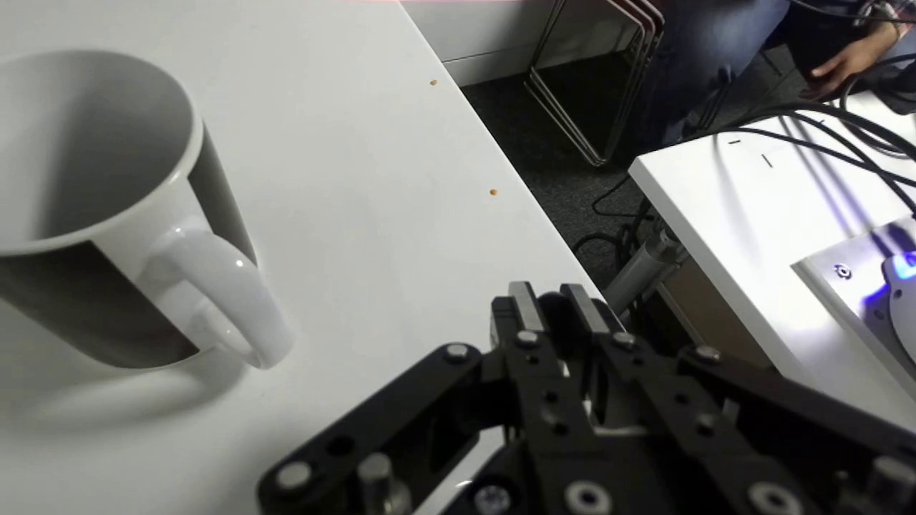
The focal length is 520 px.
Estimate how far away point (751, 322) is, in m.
0.49
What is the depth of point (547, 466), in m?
0.08
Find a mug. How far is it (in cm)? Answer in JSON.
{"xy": [129, 270], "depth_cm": 16.3}
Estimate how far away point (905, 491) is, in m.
0.09
